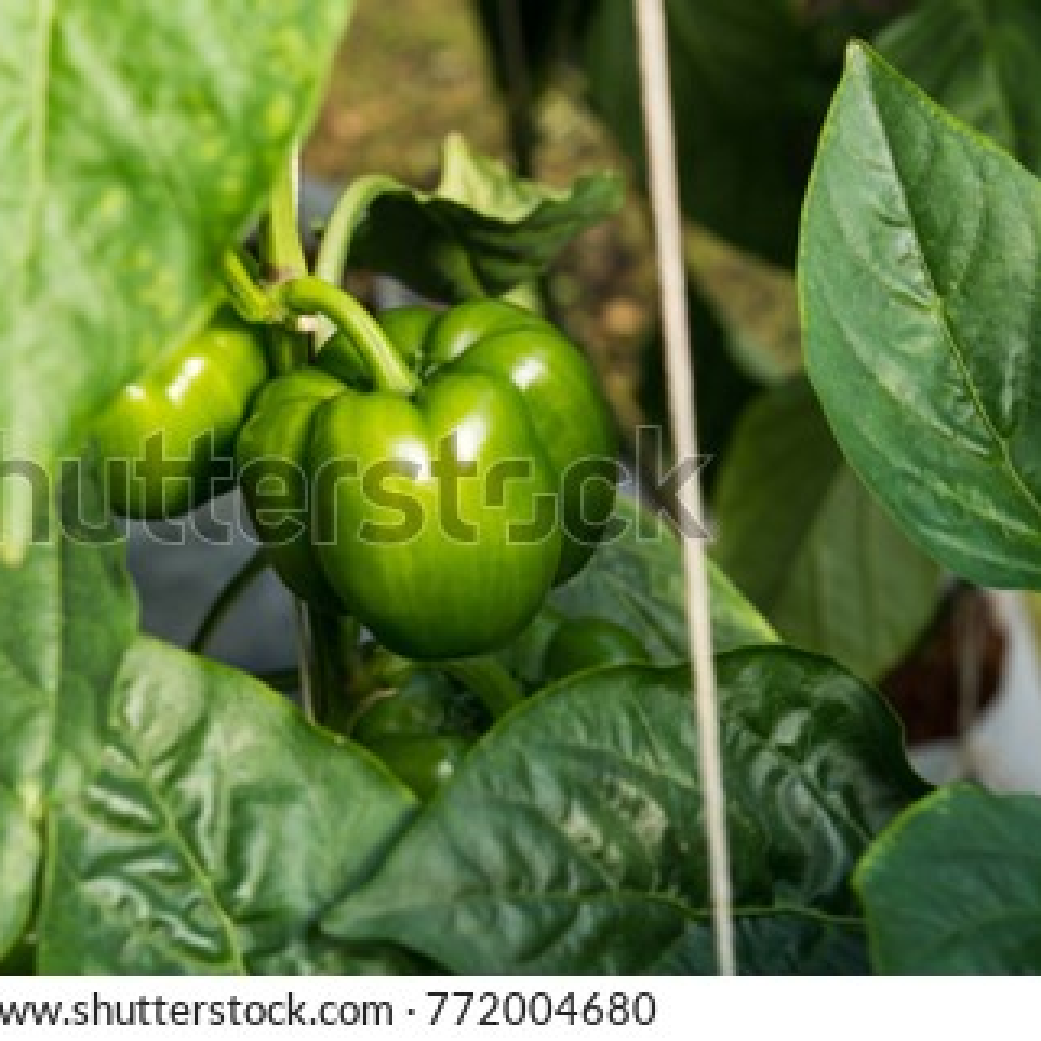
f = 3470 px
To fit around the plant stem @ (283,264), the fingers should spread 0.01m.
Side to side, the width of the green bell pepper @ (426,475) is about 0.08m.
